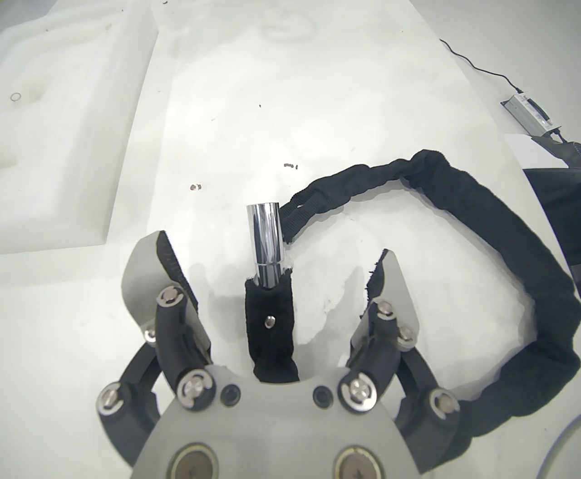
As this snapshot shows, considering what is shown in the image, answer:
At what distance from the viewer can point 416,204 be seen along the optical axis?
0.17 metres

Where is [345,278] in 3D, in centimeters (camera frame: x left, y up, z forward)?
(-4.6, -2.4, 14.8)

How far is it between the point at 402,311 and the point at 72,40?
0.42 meters

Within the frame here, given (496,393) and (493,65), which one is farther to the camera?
(493,65)

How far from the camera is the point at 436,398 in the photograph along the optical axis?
64mm

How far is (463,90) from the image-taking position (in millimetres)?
211

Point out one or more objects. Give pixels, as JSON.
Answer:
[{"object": "cable", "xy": [518, 90]}]

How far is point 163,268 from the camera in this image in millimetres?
93

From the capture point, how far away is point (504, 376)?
0.382ft

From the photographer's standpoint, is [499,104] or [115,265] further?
[499,104]

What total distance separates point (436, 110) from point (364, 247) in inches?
6.58

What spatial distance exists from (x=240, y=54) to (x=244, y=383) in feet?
1.02

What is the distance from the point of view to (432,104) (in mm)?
203

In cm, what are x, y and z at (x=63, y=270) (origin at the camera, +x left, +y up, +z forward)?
(16.1, -2.1, 15.4)

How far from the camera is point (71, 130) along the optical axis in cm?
14.9

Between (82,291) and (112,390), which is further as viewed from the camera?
(82,291)

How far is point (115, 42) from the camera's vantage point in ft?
0.62

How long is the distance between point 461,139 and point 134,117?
31.2 cm
